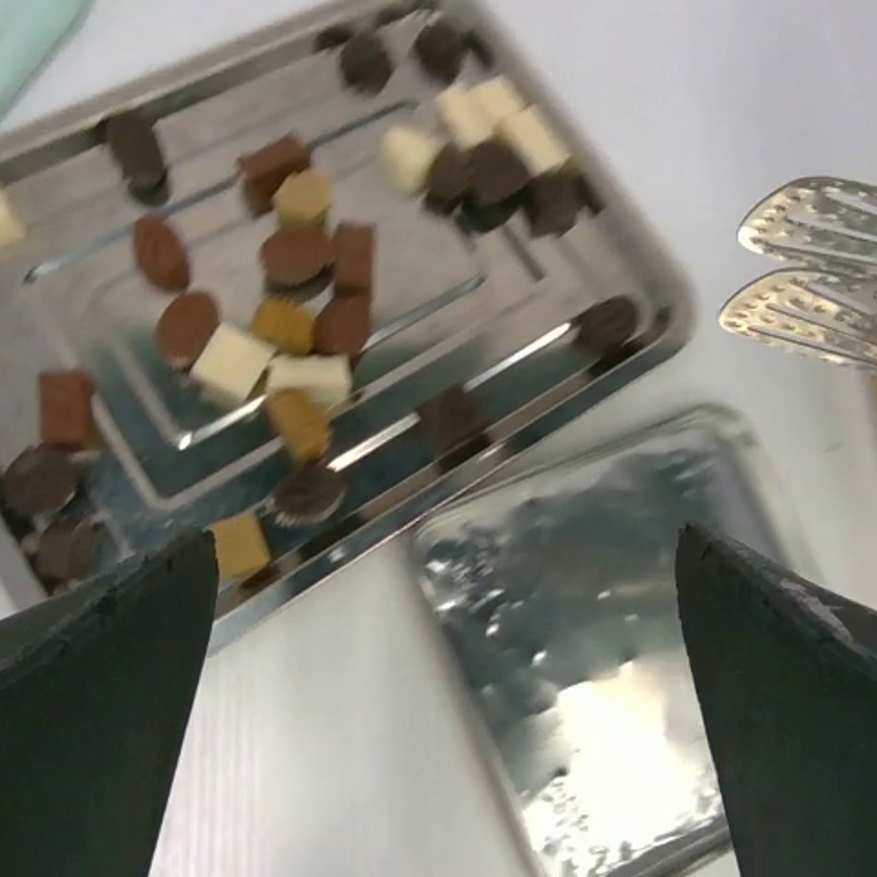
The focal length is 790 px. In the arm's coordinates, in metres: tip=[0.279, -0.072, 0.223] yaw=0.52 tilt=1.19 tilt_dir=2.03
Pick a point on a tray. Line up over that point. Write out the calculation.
Tray: pixel (52, 274)
Where the gripper would land: (376, 626)
Error right in the image ≈ -0.154 m
Error up in the image ≈ 0.158 m
Image right, in the arm's axes = (cos(yaw), sin(yaw)) = (cos(0.52), sin(0.52)) = (0.868, 0.497)
Image up, in the arm's axes = (-sin(yaw), cos(yaw)) = (-0.497, 0.868)
Move = error right · image right + error up · image up = -0.154 · (0.868, 0.497) + 0.158 · (-0.497, 0.868) = (-0.212, 0.061) m
New position = tip + move = (0.279, -0.072) + (-0.212, 0.061) = (0.067, -0.011) m
Length of the move = √((-0.212)² + 0.061²) = 0.221 m
Lined up already (within 0.02 m)? 0.221 ≥ 0.02, so no
